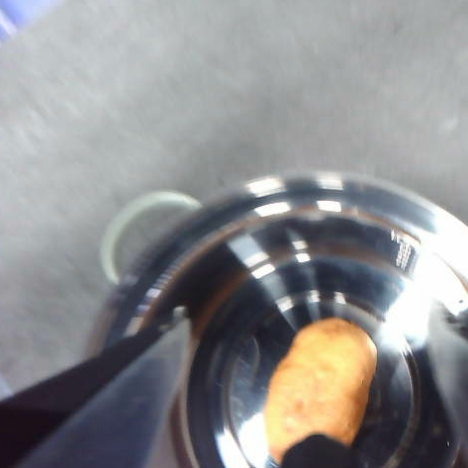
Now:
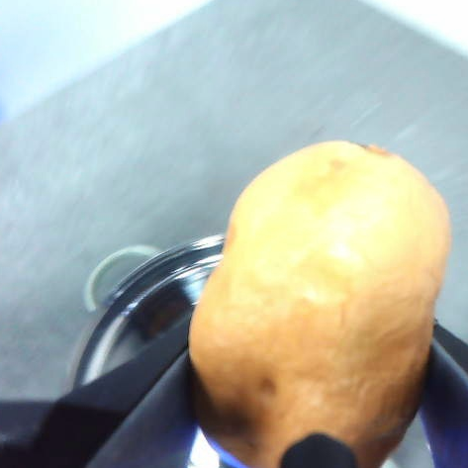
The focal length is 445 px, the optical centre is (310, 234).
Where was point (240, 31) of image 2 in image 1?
out of view
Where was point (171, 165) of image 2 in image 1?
[211, 80]
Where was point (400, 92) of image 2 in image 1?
out of view
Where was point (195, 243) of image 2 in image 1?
[247, 191]
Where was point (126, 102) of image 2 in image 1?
[151, 0]
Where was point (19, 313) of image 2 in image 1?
[43, 270]
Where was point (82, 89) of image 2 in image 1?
out of view
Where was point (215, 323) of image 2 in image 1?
moved
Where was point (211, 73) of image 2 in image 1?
out of view
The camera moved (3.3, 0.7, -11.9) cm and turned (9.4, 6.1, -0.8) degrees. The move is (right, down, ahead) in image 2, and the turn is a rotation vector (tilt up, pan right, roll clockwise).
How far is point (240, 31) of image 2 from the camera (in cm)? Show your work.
Same point in image 1: out of view, so can't triangulate
Depth ≈ 70.1 cm
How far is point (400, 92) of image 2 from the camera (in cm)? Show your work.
Same point in image 1: out of view, so can't triangulate
Depth ≈ 63.4 cm
